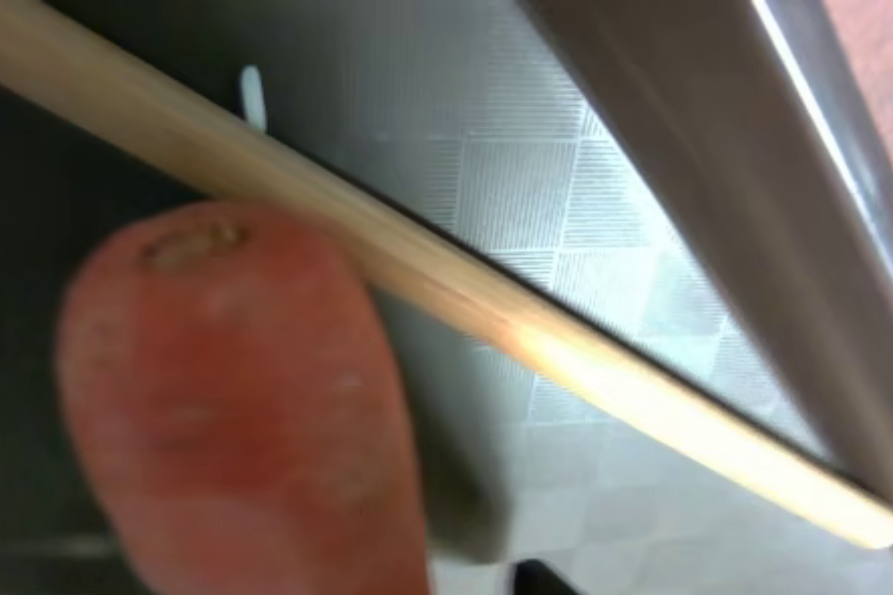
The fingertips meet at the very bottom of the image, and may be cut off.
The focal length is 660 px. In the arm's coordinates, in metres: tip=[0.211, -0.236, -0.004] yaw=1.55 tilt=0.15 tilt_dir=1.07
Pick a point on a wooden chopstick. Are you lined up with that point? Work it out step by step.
Wooden chopstick: pixel (562, 362)
Spot straight below the gripper: (354, 568)
Gap right in the picture ≈ 0.026 m
Gap up in the picture ≈ 0.036 m
Picture right, in the arm's axes = (cos(yaw), sin(yaw)) = (cos(1.55), sin(1.55)) = (0.021, 1.000)
Picture up, in the arm's axes = (-sin(yaw), cos(yaw)) = (-1.000, 0.021)
Move = gap right · picture right + gap up · picture up = 0.026 · (0.021, 1.000) + 0.036 · (-1.000, 0.021) = (-0.035, 0.027) m
Goal = tip + move = (0.211, -0.236) + (-0.035, 0.027) = (0.176, -0.209) m
Length of the move = √((-0.035)² + 0.027²) = 0.044 m
Lined up (within 0.02 m)? 0.044 ≥ 0.02, so no
